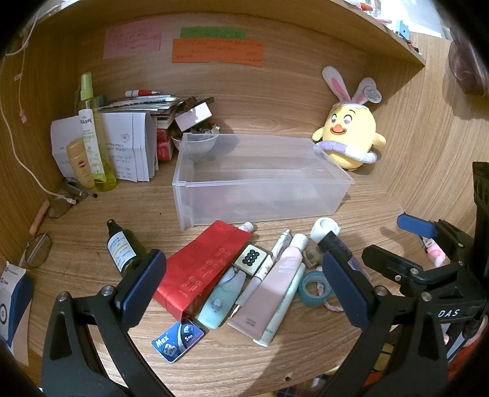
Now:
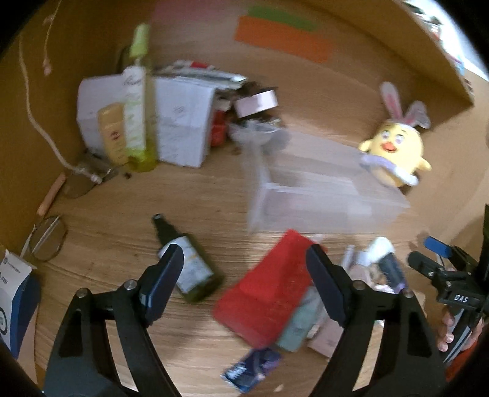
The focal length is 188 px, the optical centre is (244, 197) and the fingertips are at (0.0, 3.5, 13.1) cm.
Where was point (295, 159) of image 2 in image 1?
[239, 159]
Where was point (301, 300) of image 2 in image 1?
[220, 281]
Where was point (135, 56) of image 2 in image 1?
[85, 99]
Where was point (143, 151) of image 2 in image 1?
[104, 174]
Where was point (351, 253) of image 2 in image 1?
[285, 237]
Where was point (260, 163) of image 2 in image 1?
[177, 168]
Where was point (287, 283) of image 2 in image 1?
[205, 266]
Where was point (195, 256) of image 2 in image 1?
[126, 244]
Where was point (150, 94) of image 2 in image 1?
[101, 127]
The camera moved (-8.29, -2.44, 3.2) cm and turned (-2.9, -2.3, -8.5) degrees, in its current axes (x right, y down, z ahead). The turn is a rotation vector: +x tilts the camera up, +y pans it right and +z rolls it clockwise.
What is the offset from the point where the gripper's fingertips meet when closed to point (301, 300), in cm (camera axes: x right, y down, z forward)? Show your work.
Same point in image 1: (220, 281)
Lens distortion: too large to triangulate
Depth by eye ≈ 15.4 cm
Right of the camera ≈ 5.4 cm
Down from the camera ≈ 9.8 cm
From the fingertips = (right, down, depth) - fingertips = (5.4, 9.8, 15.4) - (0.0, 3.5, 13.1) = (5.4, 6.3, 2.3) cm
Between the fingers? no
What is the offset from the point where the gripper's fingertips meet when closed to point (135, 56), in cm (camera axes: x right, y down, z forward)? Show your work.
Same point in image 1: (85, 99)
Lens distortion: too large to triangulate
Depth by eye ≈ 14.8 cm
Right of the camera ≈ -13.0 cm
Down from the camera ≈ -16.9 cm
From the fingertips = (right, down, depth) - fingertips = (-13.0, -16.9, 14.8) - (0.0, 3.5, 13.1) = (-13.0, -20.4, 1.7) cm
Between the fingers? no
